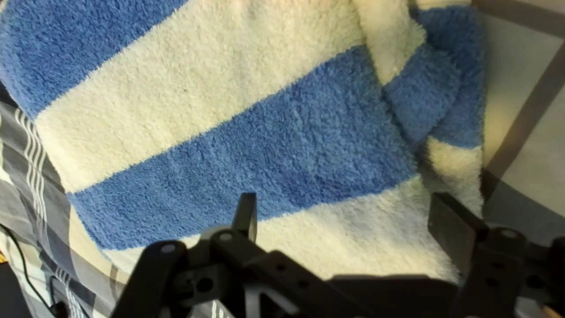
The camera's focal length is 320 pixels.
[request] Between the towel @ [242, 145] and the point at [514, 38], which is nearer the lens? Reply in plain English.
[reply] The point at [514, 38] is the nearer one.
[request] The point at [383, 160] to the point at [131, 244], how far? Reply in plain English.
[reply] They're about 10.1 inches apart.
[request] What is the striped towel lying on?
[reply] A plaid or checked fabric
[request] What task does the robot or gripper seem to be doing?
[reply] It seems to be handling or folding a striped towel.
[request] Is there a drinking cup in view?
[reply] No, there isn't.
